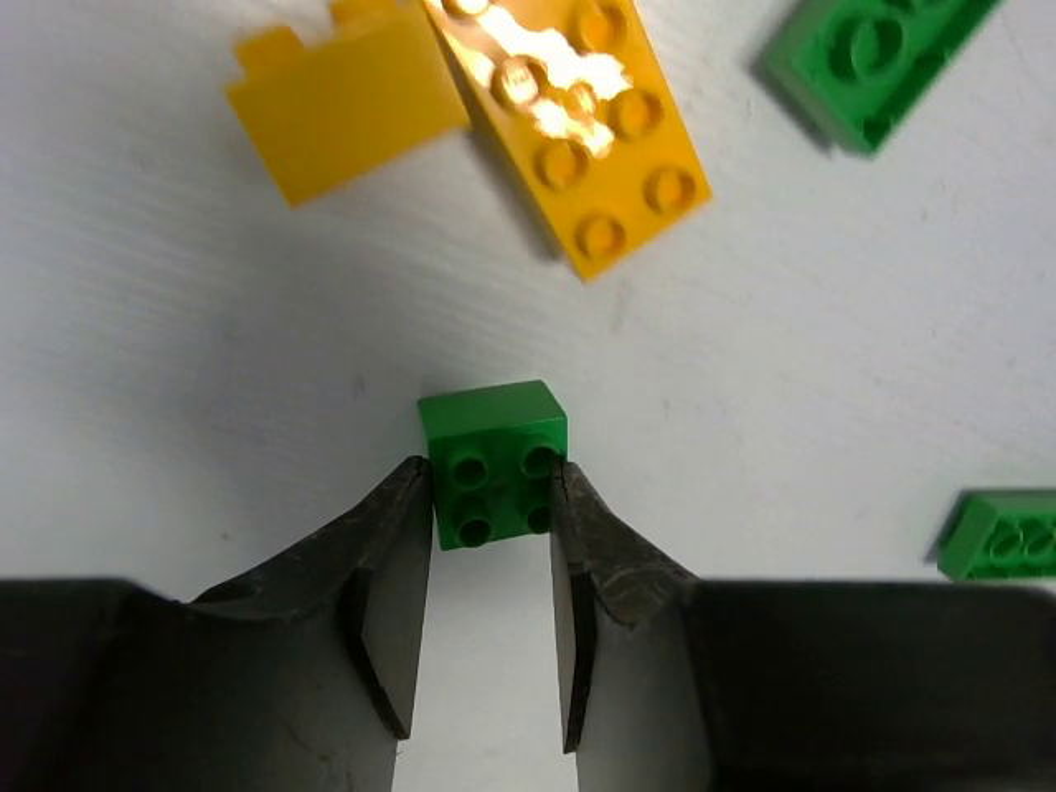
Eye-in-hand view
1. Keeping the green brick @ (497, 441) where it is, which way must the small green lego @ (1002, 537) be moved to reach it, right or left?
left
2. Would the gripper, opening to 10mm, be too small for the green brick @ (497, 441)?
Yes
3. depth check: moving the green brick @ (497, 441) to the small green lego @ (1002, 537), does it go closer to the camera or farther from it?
farther
